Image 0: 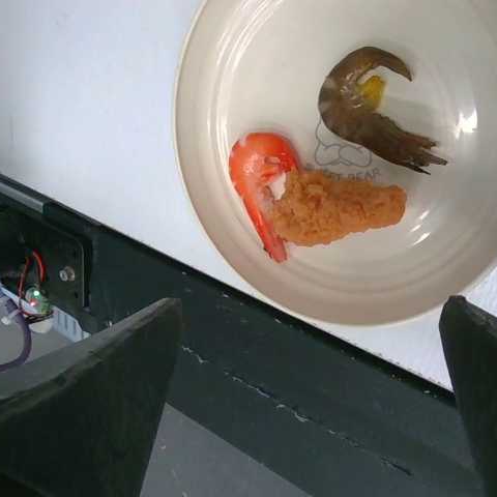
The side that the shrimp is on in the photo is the right.
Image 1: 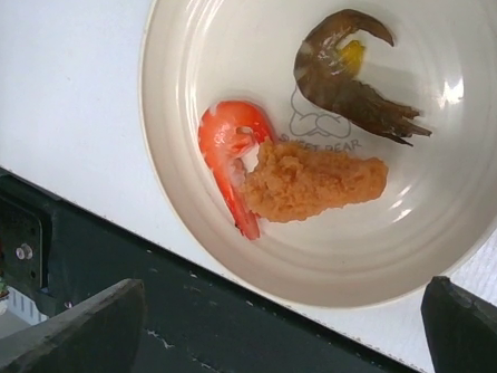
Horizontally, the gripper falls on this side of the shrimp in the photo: left
